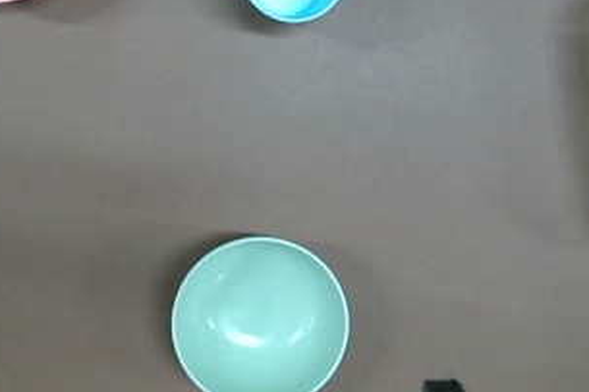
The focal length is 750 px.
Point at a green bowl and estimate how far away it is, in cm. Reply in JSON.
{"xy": [259, 309], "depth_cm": 61.1}
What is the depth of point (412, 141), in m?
0.616
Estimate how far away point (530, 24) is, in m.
0.612
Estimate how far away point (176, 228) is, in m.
0.616
